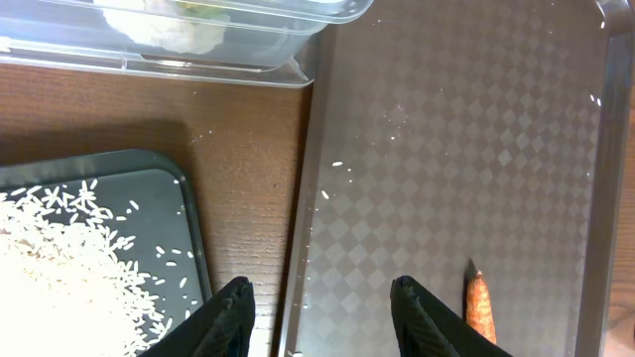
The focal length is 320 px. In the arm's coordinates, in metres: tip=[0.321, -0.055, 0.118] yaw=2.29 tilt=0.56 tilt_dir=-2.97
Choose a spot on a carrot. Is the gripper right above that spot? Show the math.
Carrot: pixel (479, 317)
Where the gripper would land: (259, 231)
Offset right in the picture ~ 0.166 m
Offset up in the picture ~ -0.071 m
Picture right, in the arm's axes = (cos(yaw), sin(yaw)) = (cos(2.29), sin(2.29)) = (-0.659, 0.752)
Picture up, in the arm's axes = (-sin(yaw), cos(yaw)) = (-0.752, -0.659)
Move = offset right * picture right + offset up * picture up = 0.166 * (-0.659, 0.752) + (-0.071) * (-0.752, -0.659) = (-0.056, 0.172) m
New position = tip + move = (0.321, -0.055) + (-0.056, 0.172) = (0.265, 0.117) m
Distance to move = sqrt((-0.056)**2 + 0.172**2) = 0.181 m
Lined up (within 0.02 m)? 0.181 >= 0.02, so no
